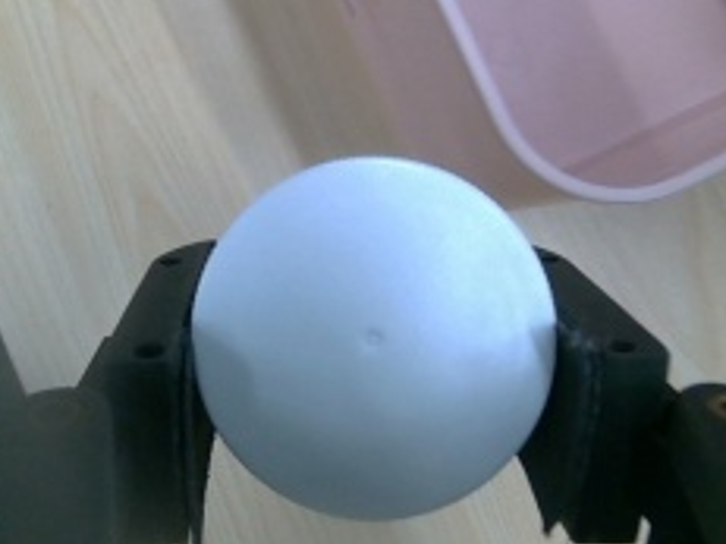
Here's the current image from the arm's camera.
> The white ball at (372, 319) is how far from the camera?
A: 9 millimetres
B: 19 millimetres
C: 39 millimetres
D: 80 millimetres
D
> Can I get the width of the white ball at (372, 319)?
A: 43 millimetres
B: 209 millimetres
C: 459 millimetres
D: 95 millimetres
A
